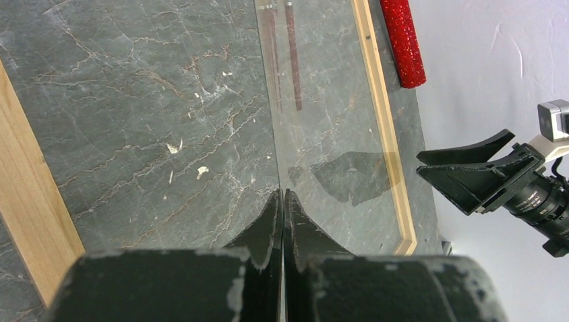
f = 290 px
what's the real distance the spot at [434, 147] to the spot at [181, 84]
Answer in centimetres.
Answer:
About 55.9 centimetres
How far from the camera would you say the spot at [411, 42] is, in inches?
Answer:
About 17.8 inches
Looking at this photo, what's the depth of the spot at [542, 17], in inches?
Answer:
About 18.0 inches
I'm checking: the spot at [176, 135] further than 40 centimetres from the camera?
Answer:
No
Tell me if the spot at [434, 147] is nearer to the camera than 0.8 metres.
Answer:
Yes
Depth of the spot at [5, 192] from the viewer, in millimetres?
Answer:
About 125 millimetres
